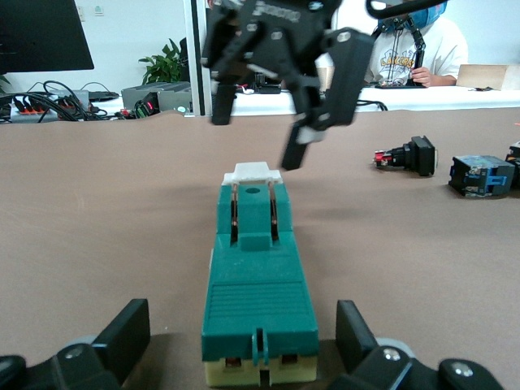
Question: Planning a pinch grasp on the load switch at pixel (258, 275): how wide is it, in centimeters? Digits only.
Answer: 4

